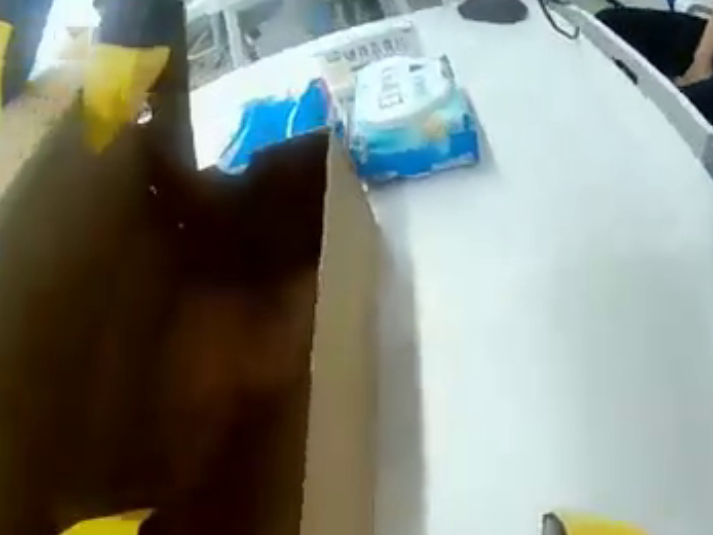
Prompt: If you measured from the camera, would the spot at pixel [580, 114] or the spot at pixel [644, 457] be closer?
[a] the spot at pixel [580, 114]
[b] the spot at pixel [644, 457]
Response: [b] the spot at pixel [644, 457]

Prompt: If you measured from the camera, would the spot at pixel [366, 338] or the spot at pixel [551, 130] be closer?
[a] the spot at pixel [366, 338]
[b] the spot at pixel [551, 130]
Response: [a] the spot at pixel [366, 338]

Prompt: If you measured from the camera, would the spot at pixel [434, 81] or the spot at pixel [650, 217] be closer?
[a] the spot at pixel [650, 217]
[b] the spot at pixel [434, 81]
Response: [a] the spot at pixel [650, 217]

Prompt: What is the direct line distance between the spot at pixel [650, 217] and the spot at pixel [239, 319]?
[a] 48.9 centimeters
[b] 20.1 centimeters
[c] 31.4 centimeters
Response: [c] 31.4 centimeters

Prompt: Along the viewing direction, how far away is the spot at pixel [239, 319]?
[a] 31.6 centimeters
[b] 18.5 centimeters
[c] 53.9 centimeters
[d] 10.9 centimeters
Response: [a] 31.6 centimeters

